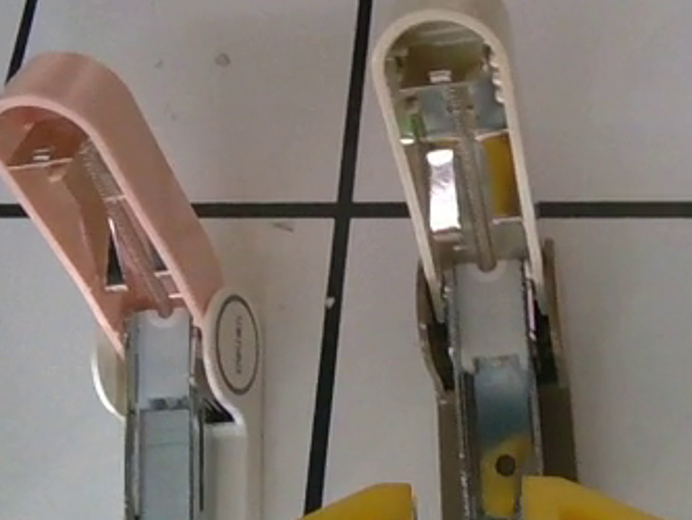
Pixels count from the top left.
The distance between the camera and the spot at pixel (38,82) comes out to 142 mm.
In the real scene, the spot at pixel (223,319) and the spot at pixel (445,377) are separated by 47 mm, point to point.
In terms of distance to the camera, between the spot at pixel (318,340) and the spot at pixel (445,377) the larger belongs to the spot at pixel (318,340).
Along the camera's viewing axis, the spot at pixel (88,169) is 150 mm out.
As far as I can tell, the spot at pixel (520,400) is 153 mm from the camera.
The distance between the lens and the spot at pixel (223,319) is 173 mm.
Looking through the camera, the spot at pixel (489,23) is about 121 mm away.
